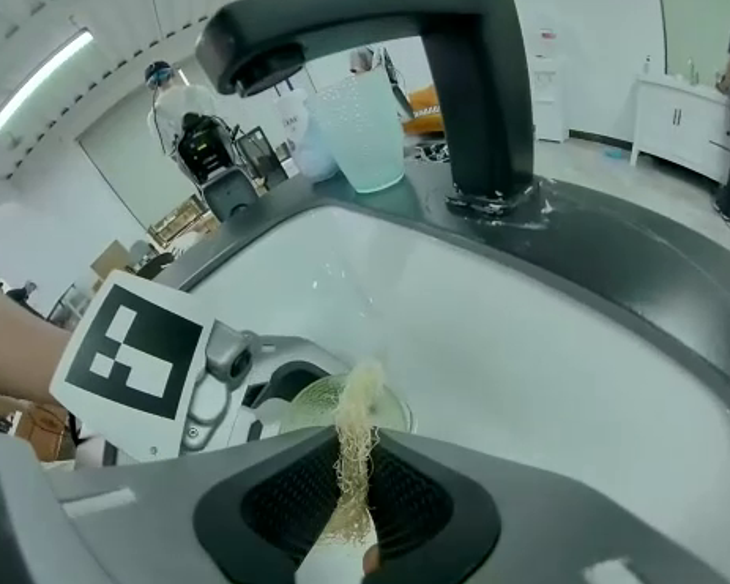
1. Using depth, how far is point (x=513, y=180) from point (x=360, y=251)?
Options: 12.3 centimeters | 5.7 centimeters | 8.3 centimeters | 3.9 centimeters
12.3 centimeters
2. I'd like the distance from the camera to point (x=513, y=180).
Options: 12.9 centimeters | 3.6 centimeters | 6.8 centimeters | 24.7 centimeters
12.9 centimeters
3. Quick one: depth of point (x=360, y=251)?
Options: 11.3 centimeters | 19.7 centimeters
19.7 centimeters
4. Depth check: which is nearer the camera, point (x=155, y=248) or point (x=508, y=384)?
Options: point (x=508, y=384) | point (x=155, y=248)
point (x=508, y=384)
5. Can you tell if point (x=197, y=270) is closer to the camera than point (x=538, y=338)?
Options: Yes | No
No
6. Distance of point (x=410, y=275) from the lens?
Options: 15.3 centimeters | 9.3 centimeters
15.3 centimeters
